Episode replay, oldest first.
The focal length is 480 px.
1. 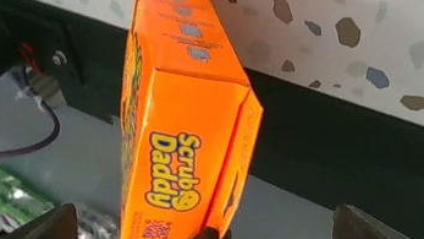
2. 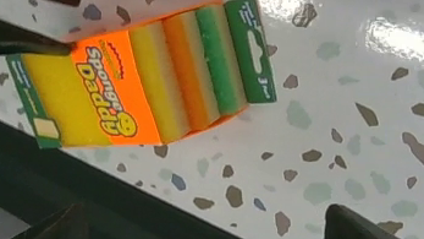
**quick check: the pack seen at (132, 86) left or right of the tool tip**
left

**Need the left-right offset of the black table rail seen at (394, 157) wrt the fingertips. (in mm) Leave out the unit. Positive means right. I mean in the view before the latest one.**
+120

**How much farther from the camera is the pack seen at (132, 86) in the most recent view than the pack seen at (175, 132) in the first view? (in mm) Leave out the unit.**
78

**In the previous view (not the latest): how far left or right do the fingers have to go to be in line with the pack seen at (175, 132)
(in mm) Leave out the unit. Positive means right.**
-13

